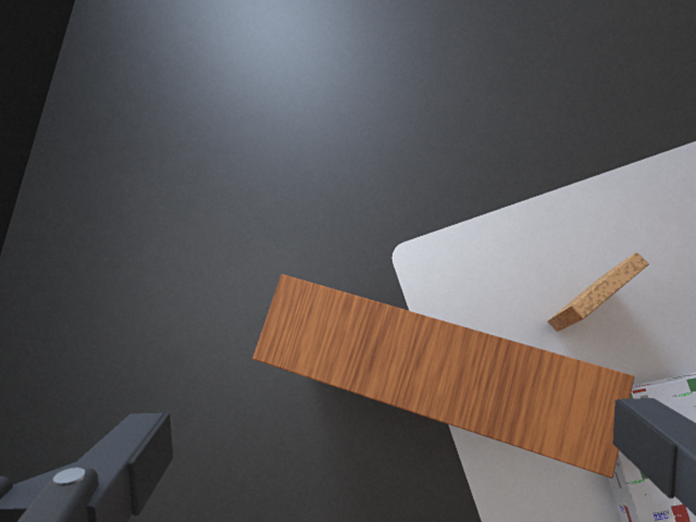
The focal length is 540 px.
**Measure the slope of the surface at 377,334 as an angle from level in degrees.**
0°.

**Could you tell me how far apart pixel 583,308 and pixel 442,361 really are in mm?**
130 millimeters.

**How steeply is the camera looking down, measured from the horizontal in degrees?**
74°.

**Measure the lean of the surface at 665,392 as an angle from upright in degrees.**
90°.

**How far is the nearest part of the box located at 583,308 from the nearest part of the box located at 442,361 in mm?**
38 millimeters.

